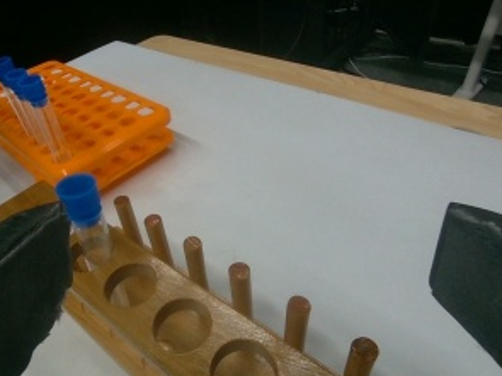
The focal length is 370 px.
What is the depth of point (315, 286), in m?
0.244
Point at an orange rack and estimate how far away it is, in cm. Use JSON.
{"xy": [113, 123], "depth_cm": 34.2}
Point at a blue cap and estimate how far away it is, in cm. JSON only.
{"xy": [75, 189], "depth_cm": 15.1}
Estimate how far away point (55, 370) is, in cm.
22.3
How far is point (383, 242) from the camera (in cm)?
26.3
